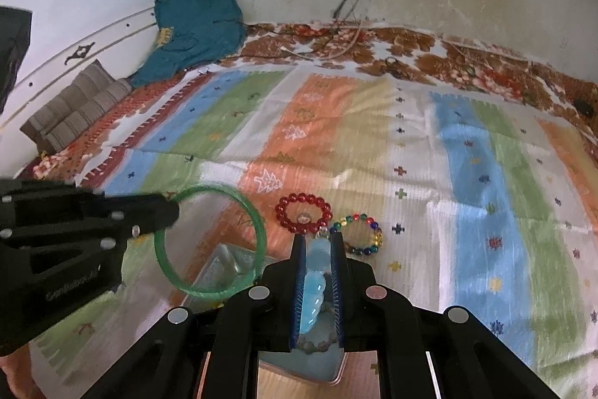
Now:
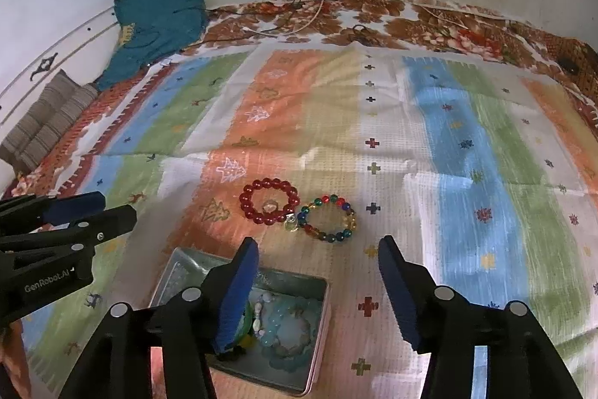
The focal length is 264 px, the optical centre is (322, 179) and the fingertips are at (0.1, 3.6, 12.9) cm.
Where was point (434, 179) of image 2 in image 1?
[453, 208]
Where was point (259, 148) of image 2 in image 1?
[295, 164]
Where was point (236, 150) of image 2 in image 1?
[274, 164]
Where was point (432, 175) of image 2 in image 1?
[452, 204]
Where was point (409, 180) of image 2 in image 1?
[431, 207]
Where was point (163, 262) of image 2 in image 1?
[198, 256]
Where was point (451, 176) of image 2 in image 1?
[468, 207]
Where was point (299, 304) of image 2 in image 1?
[328, 306]
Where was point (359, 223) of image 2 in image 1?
[385, 241]
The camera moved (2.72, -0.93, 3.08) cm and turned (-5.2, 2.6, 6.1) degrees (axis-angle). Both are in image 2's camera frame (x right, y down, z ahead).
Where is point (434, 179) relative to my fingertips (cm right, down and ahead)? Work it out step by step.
Same point in image 1: (453, 208)
Lens distortion: too large to triangulate
Depth by eye ≈ 30.5 cm
Right of the camera ≈ 13.8 cm
Down from the camera ≈ 0.0 cm
Offset = (right, down, depth) - fingertips = (13.8, 0.0, 30.5) - (0.1, 3.6, 12.9) = (13.7, -3.6, 17.6) cm
Would the fingertips close on that exact spot? no
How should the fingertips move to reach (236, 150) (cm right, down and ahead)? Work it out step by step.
Same point in image 1: (274, 164)
Lens distortion: too large to triangulate
Depth by eye ≈ 35.6 cm
Right of the camera ≈ -12.1 cm
Down from the camera ≈ -4.1 cm
Offset = (right, down, depth) - fingertips = (-12.1, -4.1, 35.6) - (0.1, 3.6, 12.9) = (-12.2, -7.7, 22.7) cm
Would the fingertips close on that exact spot? no
